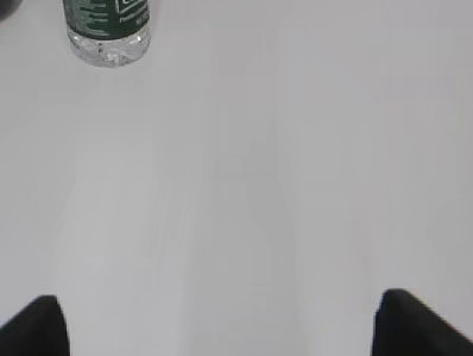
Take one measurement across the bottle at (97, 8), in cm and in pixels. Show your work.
True span ~ 5.3 cm
Endpoints: (66, 11), (147, 5)
Apparent span = sqrt((147 - 66)**2 + (11 - 5)**2) = 81 px
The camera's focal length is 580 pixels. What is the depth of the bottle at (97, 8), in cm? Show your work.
Depth = focal length * true span / apparent span = 580 * 5.3 / 81 = 38.0 cm
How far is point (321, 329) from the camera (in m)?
0.309
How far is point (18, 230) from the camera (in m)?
0.337
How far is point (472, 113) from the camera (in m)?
0.399
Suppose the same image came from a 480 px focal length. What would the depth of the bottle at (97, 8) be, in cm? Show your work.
Depth = focal length * true span / apparent span = 480 * 5.3 / 81 = 31.4 cm
